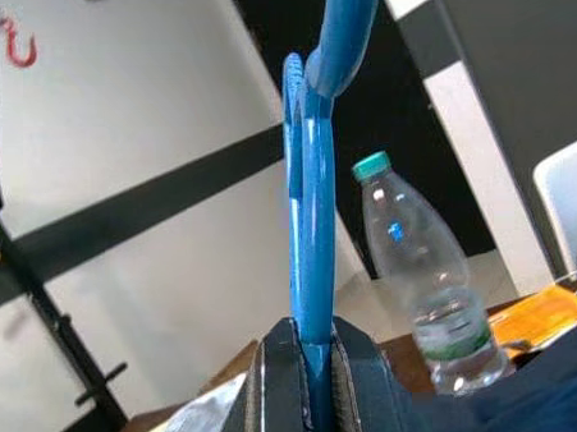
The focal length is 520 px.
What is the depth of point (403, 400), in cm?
8.1
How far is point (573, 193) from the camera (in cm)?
109.9
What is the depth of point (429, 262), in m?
0.496
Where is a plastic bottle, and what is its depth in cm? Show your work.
Location: (417, 256)
Edges: (390, 289), (462, 253)
Apparent size = √((462 - 390)² + (289 - 253)²) = 80 px
Physical size ≈ 7.7 cm
Depth = focal length · physical size / apparent size = 520 · 7.7 / 80 = 50.0 cm
